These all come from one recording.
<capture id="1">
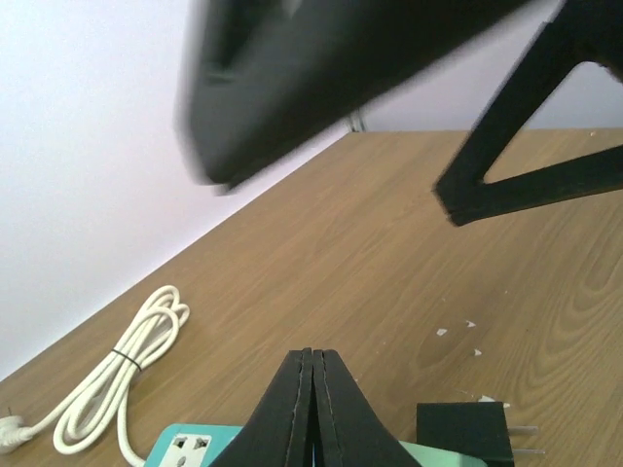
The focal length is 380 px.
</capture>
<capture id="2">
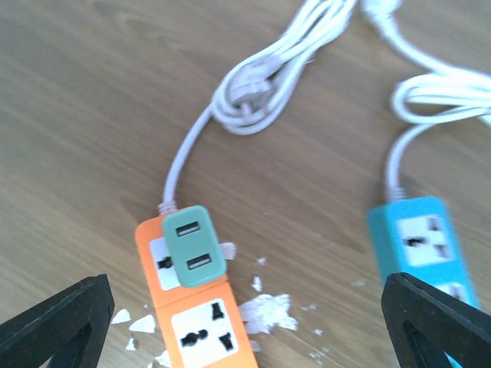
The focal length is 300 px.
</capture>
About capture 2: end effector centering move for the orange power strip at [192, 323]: left by 1 inch, down by 3 inches
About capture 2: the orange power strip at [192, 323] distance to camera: 7 inches
